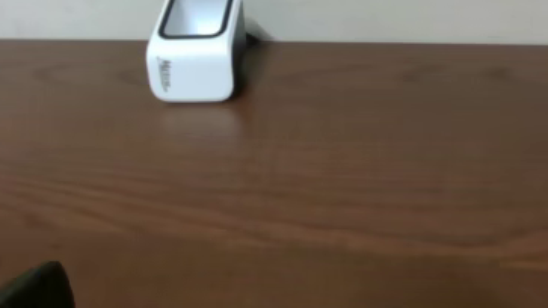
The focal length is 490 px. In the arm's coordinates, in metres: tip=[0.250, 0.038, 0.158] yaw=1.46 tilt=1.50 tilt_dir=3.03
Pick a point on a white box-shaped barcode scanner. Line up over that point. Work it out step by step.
White box-shaped barcode scanner: pixel (197, 44)
Where the gripper would land: below the picture
Offset right in the picture ≈ -0.105 m
Offset up in the picture ≈ 0.370 m
Picture right, in the arm's axes = (cos(yaw), sin(yaw)) = (cos(1.46), sin(1.46)) = (0.111, 0.994)
Picture up, in the arm's axes = (-sin(yaw), cos(yaw)) = (-0.994, 0.111)
Move = offset right * picture right + offset up * picture up = -0.105 * (0.111, 0.994) + 0.370 * (-0.994, 0.111) = (-0.379, -0.063) m
New position = tip + move = (0.250, 0.038) + (-0.379, -0.063) = (-0.129, -0.025) m
Length of the move = sqrt((-0.379)^2 + (-0.063)^2) = 0.384 m
Lined up before moving (within 0.02 m)? 0.384 >= 0.02, so no
